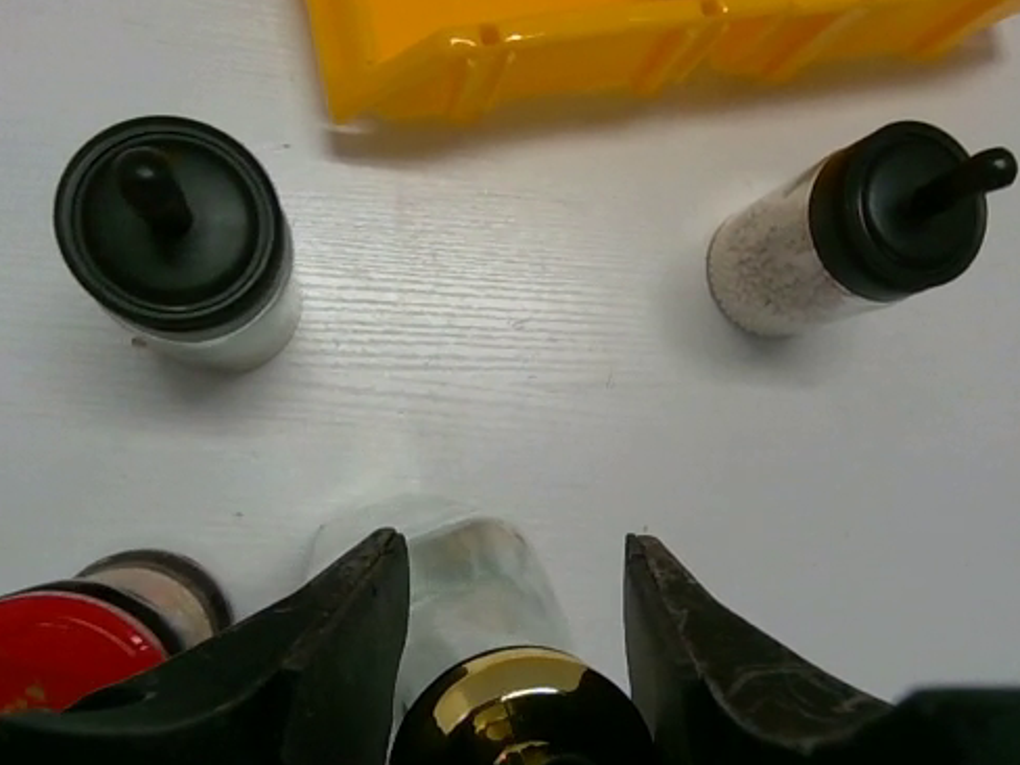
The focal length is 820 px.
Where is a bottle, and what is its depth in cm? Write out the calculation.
Position in the image: (885, 224)
Edge pixels: (828, 158), (899, 300)
Size in the image = √((899 − 828)² + (300 − 158)²) = 159 px
True size ≈ 5.9 cm
Depth = focal length × true size ÷ size in the image = 820 × 5.9 ÷ 159 = 30.4 cm
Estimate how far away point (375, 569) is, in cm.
12.2
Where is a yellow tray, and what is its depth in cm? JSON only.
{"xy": [824, 1], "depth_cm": 32.0}
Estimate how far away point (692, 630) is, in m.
0.098
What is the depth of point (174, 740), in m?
0.058
